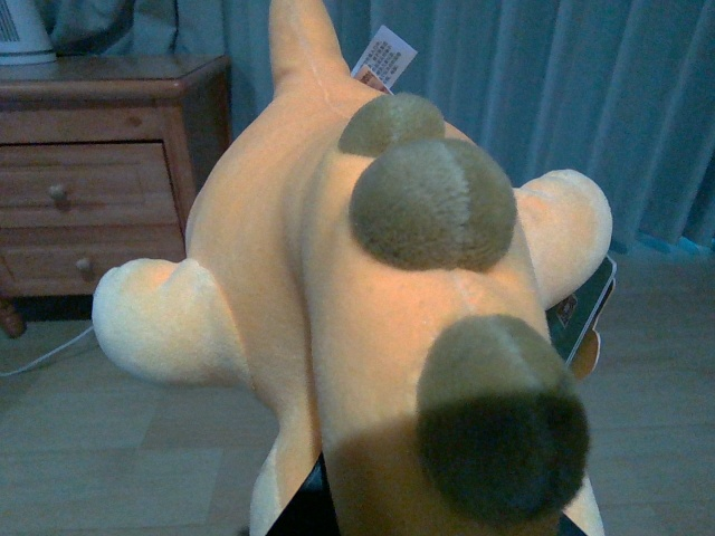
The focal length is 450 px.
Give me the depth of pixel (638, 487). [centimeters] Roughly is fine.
About 65 cm.
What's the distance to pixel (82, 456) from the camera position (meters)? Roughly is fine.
0.71 m from the camera.
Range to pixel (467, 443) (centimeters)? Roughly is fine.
Estimated at 5 cm.
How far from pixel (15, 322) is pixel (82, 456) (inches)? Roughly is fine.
Estimated: 15 in.
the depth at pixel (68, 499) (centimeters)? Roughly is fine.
Roughly 65 cm from the viewpoint.
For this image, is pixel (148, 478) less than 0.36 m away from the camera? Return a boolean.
false
